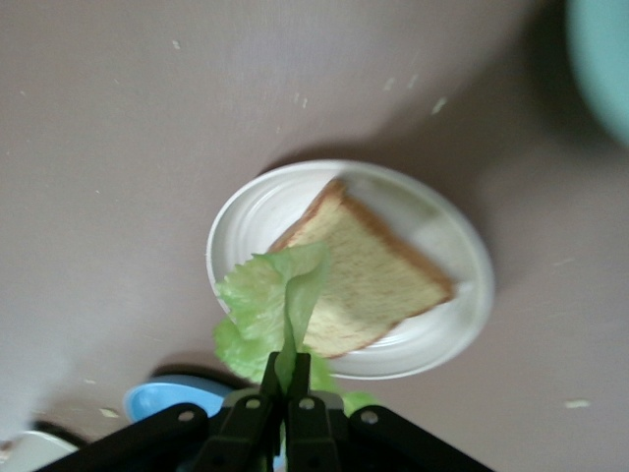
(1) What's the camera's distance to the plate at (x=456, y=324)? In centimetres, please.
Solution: About 27.4 centimetres.
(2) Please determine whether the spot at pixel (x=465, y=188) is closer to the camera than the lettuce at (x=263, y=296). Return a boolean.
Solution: False
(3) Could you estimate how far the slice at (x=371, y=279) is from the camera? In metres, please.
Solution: About 0.264 metres.
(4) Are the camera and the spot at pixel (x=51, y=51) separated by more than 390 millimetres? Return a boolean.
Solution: False
